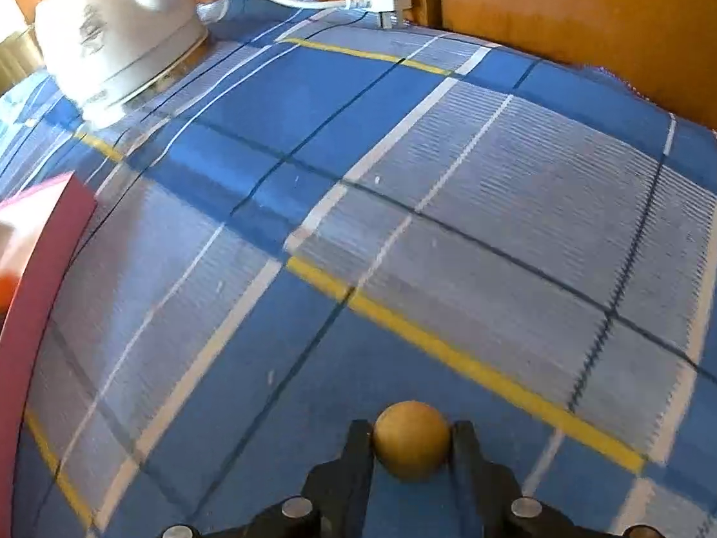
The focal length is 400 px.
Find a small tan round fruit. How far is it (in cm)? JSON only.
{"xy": [411, 438], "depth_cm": 10.8}
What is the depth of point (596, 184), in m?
0.170
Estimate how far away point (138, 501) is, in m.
0.125
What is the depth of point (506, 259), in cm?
15.7
